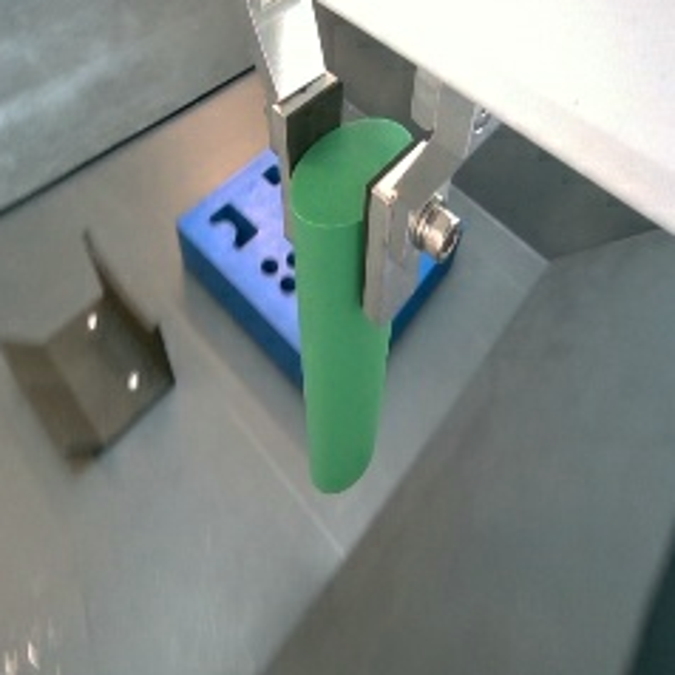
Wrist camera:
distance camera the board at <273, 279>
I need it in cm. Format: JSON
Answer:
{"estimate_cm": 44.4}
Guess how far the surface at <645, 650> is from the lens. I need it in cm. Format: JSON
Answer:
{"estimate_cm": 21.4}
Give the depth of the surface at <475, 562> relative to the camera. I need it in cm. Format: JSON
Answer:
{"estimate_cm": 29.8}
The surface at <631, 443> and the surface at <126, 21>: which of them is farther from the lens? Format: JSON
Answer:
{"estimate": "surface at <126, 21>"}
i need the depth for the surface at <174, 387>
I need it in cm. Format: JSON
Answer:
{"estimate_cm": 43.6}
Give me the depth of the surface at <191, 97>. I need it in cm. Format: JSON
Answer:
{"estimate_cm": 64.1}
